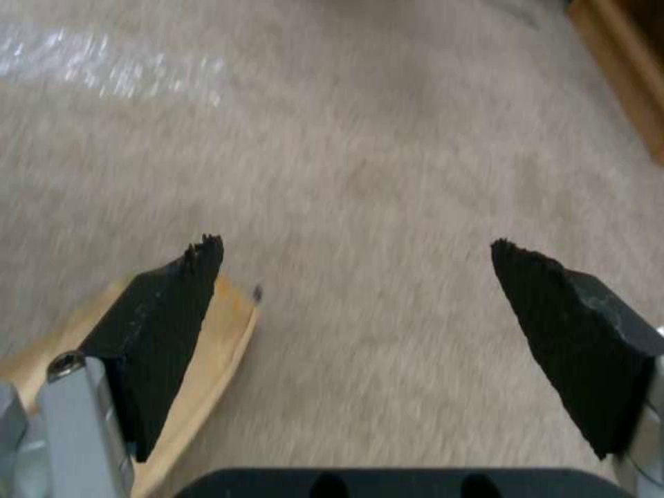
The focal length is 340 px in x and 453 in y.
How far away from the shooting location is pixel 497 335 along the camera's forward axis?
1.159 feet

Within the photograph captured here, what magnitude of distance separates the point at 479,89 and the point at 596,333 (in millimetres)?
530

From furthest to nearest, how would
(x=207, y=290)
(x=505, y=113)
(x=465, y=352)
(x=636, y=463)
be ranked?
(x=505, y=113), (x=465, y=352), (x=207, y=290), (x=636, y=463)

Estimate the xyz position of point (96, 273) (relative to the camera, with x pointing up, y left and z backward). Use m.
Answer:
(-0.012, 0.161, -0.228)

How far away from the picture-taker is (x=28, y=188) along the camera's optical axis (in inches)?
9.10

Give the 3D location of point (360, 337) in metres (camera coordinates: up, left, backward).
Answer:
(-0.056, -0.023, -0.290)

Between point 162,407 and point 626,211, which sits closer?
point 162,407

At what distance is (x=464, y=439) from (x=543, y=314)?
0.750 feet

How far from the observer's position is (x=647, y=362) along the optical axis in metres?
0.07

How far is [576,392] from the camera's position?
87 millimetres

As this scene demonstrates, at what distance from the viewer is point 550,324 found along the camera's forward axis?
0.10 m

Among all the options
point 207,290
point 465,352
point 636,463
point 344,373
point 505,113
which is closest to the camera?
point 636,463

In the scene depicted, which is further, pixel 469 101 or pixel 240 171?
pixel 469 101

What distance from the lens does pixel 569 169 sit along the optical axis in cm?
56.1

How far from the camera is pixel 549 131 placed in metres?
0.58

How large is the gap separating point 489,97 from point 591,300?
528mm

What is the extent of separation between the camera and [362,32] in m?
0.46

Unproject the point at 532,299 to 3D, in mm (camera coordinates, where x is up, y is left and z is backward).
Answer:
(-12, -61, -104)

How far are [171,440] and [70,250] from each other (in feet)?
0.43

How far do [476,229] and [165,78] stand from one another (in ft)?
1.16

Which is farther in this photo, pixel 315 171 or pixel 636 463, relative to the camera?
pixel 315 171

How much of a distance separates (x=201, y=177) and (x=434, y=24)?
0.46m

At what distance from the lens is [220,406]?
0.747ft
